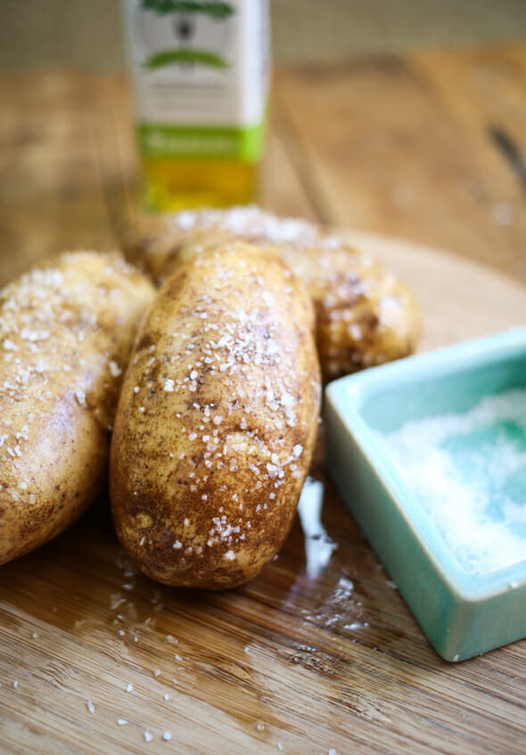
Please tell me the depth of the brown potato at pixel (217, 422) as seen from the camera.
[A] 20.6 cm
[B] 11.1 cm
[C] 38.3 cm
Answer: C
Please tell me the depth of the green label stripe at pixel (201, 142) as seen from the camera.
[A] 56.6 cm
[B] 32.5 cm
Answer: A
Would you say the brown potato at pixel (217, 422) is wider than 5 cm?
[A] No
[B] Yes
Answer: B
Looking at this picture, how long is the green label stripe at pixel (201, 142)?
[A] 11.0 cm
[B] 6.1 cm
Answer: B
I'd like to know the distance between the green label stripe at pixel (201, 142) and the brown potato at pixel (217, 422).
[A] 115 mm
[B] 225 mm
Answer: B
